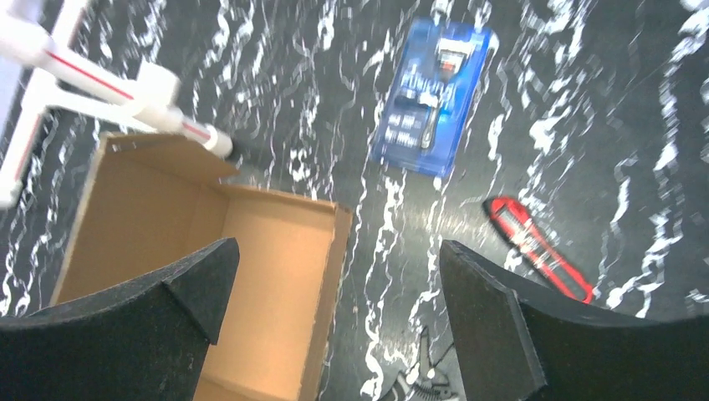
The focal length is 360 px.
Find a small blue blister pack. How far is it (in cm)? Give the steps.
Position in the image: (417, 137)
Edges: (407, 169), (453, 22)
Span in the image = √((453 − 407)² + (169 − 22)²) = 154 px
Physical span ≈ 20.2 cm
Depth = focal length × physical span ÷ span in the image = 360 × 20.2 ÷ 154 = 47.2 cm
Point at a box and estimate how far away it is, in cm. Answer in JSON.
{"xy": [158, 208], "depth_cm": 37.8}
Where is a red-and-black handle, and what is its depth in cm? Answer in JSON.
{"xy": [508, 213], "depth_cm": 40.4}
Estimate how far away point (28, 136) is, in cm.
59.5
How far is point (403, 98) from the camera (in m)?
0.465
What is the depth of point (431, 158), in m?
0.448
